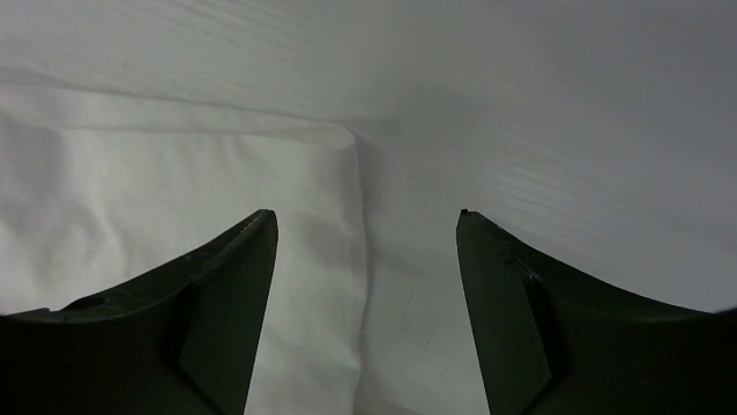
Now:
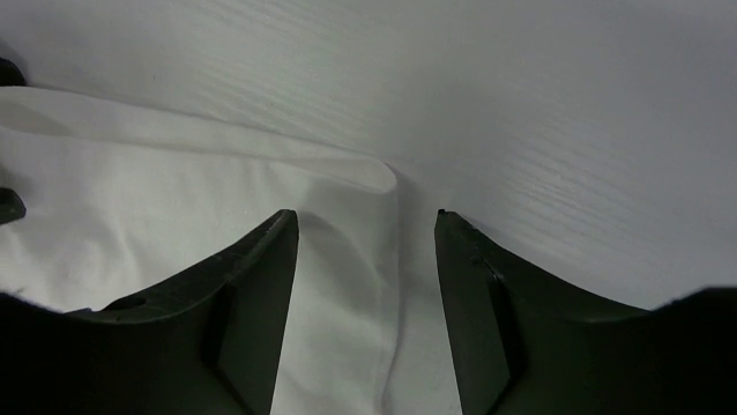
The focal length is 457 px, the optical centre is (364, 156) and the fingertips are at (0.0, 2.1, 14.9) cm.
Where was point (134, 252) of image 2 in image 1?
[117, 232]
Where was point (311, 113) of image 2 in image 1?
[275, 88]
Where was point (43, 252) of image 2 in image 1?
[26, 238]
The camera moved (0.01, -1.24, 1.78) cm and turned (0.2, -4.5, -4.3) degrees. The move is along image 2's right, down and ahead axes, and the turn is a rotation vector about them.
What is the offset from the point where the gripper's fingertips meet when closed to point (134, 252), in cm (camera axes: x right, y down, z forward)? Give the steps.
Same point in image 1: (117, 232)
Lens distortion: small
Without the rotation = (117, 232) rotated by (-0.2, 4.5, 4.3) degrees = (157, 214)
Disparity in y = 214 − 252 = -38 px
Pixels from centre = 214 − 156 = 58 px
Depth = (focal length × move down − pixels from centre × move ahead) ÷ disparity = (457 × (-1.24) − 58 × 1.78) ÷ (-38) = (-566.68 − 103.24) ÷ (-38) = -669.92 ÷ (-38) = 17.6 cm
Right of the camera = (x − centre x) × depth ÷ focal length = (134 − 364) × 17.6 ÷ 457 = -8.9 cm
Down from the camera = (y − centre y) × depth ÷ focal length = (252 − 156) × 17.6 ÷ 457 = 3.7 cm
From the fingertips = (right, down, depth) − fingertips = (-8.9, 3.7, 17.6) − (0.0, 2.1, 14.9) = (-8.9, 1.6, 2.7) cm
Between the fingers? no
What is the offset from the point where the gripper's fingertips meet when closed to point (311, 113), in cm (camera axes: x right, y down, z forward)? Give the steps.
Same point in image 1: (275, 88)
Lens distortion: small
Without the rotation = (275, 88) rotated by (-0.2, 4.5, 4.3) degrees = (317, 85)
Disparity in y = 85 − 113 = -28 px
Pixels from centre = 85 − 156 = -71 px
Depth = (focal length × move down − pixels from centre × move ahead) ÷ disparity = (457 × (-1.24) − (-71) × 1.78) ÷ (-28) = (-566.68 − (-126.38)) ÷ (-28) = -440.3 ÷ (-28) = 15.7 cm
Right of the camera = (x − centre x) × depth ÷ focal length = (311 − 364) × 15.7 ÷ 457 = -1.8 cm
Down from the camera = (y − centre y) × depth ÷ focal length = (113 − 156) × 15.7 ÷ 457 = -1.5 cm
From the fingertips = (right, down, depth) − fingertips = (-1.8, -1.5, 15.7) − (0.0, 2.1, 14.9) = (-1.8, -3.6, 0.8) cm
Between the fingers? no
